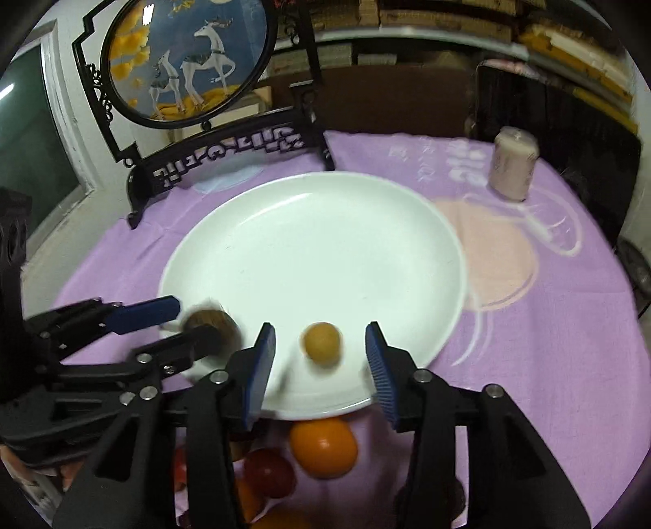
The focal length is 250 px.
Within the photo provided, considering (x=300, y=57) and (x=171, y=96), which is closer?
(x=171, y=96)

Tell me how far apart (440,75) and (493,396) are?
1042 mm

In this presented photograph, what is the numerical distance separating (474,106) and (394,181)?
0.791 m

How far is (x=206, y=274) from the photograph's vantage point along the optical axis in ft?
0.746

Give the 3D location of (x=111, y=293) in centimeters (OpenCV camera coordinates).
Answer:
(-27.4, 3.6, 23.9)

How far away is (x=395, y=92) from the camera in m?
0.778

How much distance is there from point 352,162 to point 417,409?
0.370 meters

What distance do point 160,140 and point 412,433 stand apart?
1606 mm

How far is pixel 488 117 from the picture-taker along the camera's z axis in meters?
0.641

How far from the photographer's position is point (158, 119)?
0.986ft

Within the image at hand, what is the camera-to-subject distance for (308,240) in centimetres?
24.5

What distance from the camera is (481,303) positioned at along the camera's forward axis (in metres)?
0.171

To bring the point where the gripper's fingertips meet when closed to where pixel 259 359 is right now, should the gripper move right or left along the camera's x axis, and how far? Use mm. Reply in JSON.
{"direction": "left", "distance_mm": 26}

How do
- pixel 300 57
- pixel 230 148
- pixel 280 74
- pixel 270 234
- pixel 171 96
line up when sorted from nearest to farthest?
pixel 270 234 < pixel 171 96 < pixel 230 148 < pixel 300 57 < pixel 280 74

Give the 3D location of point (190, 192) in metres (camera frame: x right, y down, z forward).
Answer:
(-0.247, -0.137, 0.407)

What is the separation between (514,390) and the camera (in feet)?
0.382

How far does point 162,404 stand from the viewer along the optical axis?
61 millimetres

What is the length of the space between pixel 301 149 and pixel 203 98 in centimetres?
19.8

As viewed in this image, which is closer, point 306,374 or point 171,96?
point 306,374

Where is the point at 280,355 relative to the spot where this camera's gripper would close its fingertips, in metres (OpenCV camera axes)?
(-0.030, 0.026, 0.035)

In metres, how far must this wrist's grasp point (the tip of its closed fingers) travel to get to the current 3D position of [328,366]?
0.039

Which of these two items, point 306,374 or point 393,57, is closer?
point 306,374

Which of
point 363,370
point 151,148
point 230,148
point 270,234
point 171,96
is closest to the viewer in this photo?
point 363,370

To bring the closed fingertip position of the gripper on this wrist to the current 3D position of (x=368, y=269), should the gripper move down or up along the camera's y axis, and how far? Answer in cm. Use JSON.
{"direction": "up", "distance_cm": 3.3}

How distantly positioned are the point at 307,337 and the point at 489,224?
0.229m

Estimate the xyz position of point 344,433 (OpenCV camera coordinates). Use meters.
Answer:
(0.011, 0.086, 0.108)

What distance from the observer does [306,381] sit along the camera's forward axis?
0.147 m
